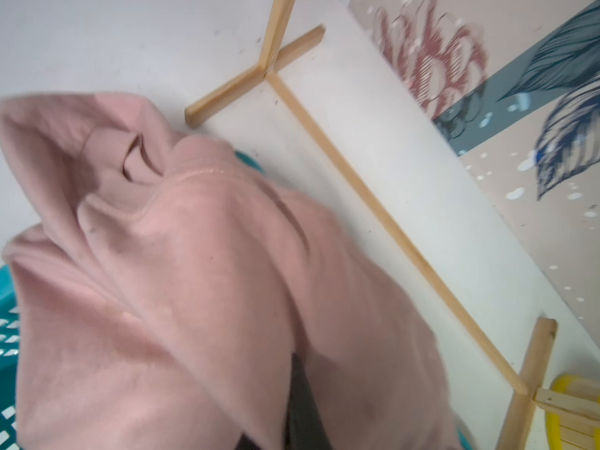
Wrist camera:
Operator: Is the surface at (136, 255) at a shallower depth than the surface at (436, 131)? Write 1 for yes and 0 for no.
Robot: 1
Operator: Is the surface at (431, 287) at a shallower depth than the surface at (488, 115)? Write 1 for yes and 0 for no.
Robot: 1
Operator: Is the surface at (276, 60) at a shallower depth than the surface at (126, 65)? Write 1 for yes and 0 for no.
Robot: 0
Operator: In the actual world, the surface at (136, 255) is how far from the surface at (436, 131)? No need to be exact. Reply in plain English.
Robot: The surface at (136, 255) and the surface at (436, 131) are 54 cm apart.
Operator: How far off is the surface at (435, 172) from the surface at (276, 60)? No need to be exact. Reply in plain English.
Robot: The Euclidean distance from the surface at (276, 60) to the surface at (435, 172) measures 32 cm.
